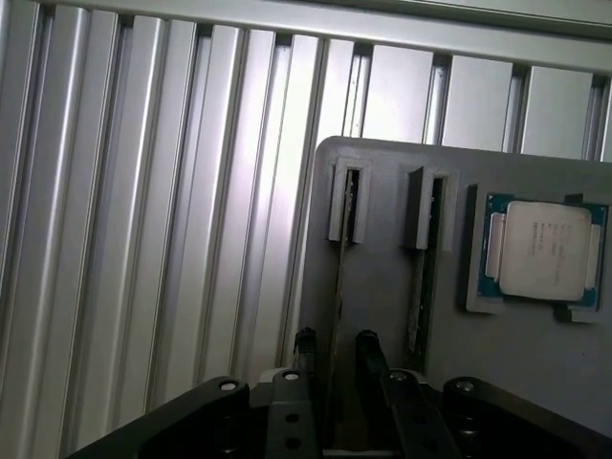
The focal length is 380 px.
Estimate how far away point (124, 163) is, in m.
0.187
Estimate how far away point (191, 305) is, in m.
0.187
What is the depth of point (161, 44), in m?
0.188
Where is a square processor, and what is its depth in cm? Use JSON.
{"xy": [540, 246], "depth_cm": 16.3}
